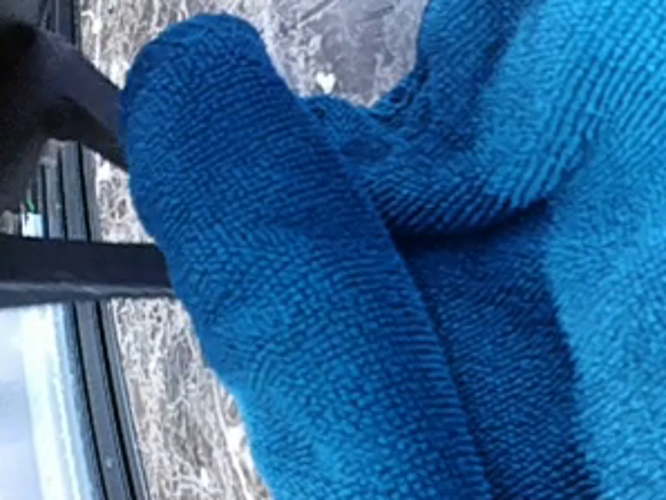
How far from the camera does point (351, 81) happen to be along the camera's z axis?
15.3cm

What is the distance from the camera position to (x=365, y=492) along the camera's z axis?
8.0 cm

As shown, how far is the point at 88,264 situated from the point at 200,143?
0.186 feet

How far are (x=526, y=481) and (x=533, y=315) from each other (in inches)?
0.79

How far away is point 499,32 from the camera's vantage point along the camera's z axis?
9.4 cm

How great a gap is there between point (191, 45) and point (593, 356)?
0.211 ft

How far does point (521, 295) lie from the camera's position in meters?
0.092

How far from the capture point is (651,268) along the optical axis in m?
0.078

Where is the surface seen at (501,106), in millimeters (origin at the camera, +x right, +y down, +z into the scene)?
(21, -18, 94)

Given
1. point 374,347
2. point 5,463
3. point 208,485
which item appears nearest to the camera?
point 374,347

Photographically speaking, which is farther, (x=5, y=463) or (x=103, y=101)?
(x=5, y=463)

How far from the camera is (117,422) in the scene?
0.839ft

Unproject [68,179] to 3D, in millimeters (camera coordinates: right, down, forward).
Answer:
(-122, -33, 338)

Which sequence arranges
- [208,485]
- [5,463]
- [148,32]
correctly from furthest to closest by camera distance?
[5,463] > [148,32] > [208,485]

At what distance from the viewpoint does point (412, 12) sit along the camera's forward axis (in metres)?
0.138

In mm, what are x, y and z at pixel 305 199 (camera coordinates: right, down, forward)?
(-3, -6, 92)

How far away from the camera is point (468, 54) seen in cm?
9.8

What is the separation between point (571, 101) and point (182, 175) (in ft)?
0.160

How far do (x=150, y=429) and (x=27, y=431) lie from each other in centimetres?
17.3

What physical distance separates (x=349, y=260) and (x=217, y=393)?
111 millimetres

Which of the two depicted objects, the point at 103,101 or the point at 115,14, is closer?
the point at 103,101

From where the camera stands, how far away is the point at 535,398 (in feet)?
0.286

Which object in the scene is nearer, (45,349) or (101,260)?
(101,260)
